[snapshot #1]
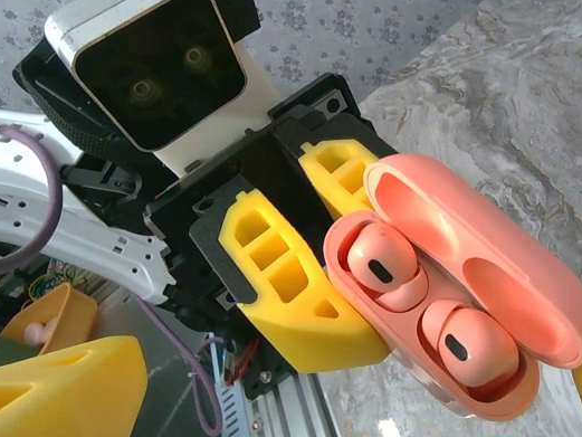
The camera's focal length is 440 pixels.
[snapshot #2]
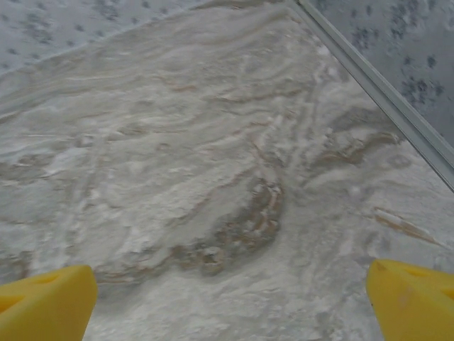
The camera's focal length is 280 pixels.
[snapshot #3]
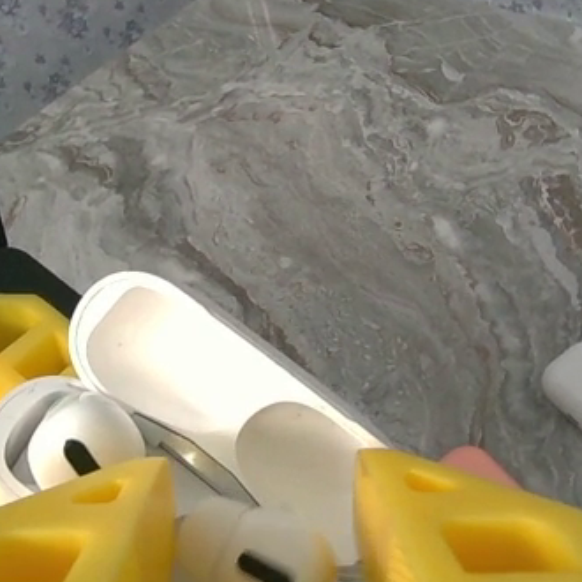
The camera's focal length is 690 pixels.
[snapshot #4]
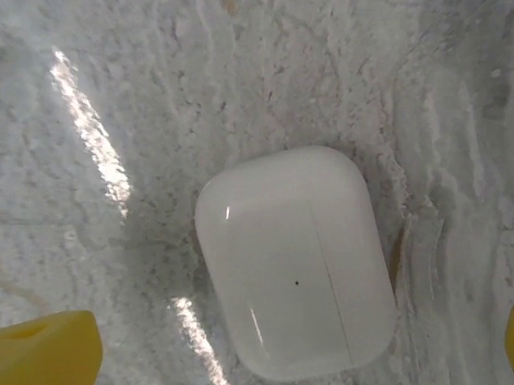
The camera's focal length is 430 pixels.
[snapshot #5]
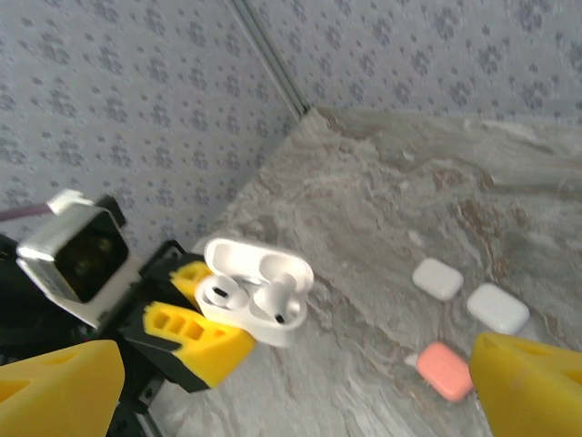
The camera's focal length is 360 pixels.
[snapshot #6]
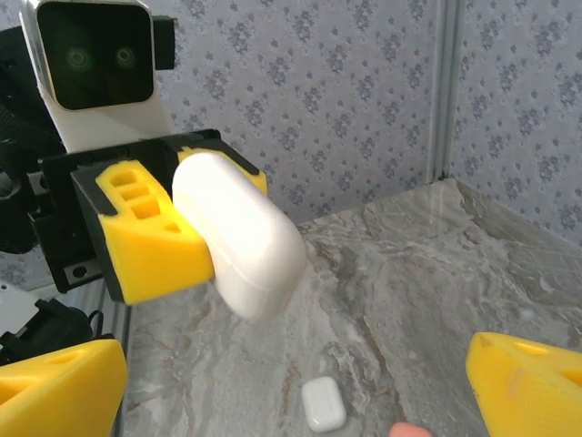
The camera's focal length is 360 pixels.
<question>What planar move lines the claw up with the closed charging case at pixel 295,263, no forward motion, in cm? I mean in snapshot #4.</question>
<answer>left 0.2 and up 0.5</answer>
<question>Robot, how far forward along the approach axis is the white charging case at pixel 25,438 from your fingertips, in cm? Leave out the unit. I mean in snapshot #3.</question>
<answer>0.6</answer>
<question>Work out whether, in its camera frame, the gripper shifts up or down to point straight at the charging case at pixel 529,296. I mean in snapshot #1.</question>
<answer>up</answer>
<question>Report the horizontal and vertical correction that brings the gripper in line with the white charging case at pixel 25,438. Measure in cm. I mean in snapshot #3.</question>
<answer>left 3.4 and up 0.3</answer>
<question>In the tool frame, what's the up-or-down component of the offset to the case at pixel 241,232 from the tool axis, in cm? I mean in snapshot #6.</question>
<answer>up 2.4</answer>
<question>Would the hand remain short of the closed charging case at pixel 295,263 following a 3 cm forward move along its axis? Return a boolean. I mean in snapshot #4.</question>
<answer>false</answer>
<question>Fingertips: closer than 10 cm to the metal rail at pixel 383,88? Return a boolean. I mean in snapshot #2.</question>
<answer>false</answer>
